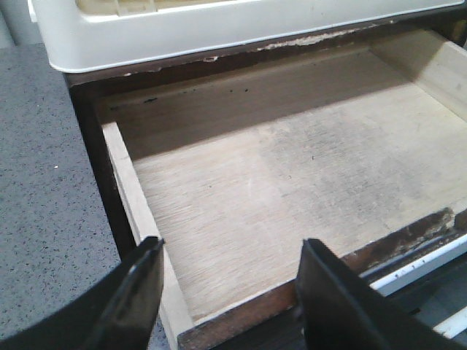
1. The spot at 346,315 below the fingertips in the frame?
Yes
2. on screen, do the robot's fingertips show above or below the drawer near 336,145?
Below
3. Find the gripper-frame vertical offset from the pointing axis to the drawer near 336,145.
0.022 m down
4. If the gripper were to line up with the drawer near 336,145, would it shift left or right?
Right
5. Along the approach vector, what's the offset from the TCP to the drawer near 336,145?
0.188 m
